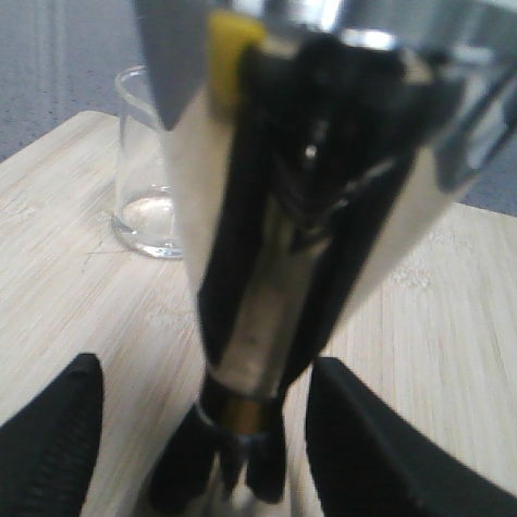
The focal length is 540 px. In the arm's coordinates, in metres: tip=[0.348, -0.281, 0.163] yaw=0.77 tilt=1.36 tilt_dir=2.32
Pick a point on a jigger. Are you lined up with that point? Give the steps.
Jigger: pixel (329, 124)
Spot straight below the gripper: (207, 391)
Offset right in the picture ≈ 0.013 m
Offset up in the picture ≈ 0.005 m
Picture right, in the arm's axes = (cos(yaw), sin(yaw)) = (cos(0.77), sin(0.77)) = (0.718, 0.696)
Picture up, in the arm's axes = (-sin(yaw), cos(yaw)) = (-0.696, 0.718)
Move = offset right × picture right + offset up × picture up = 0.013 × (0.718, 0.696) + 0.005 × (-0.696, 0.718) = (0.006, 0.013) m
Goal = tip + move = (0.348, -0.281) + (0.006, 0.013) = (0.354, -0.268) m
Distance to move = √(0.006² + 0.013²) = 0.014 m
Lined up (within 0.02 m)? 0.014 < 0.02, so yes
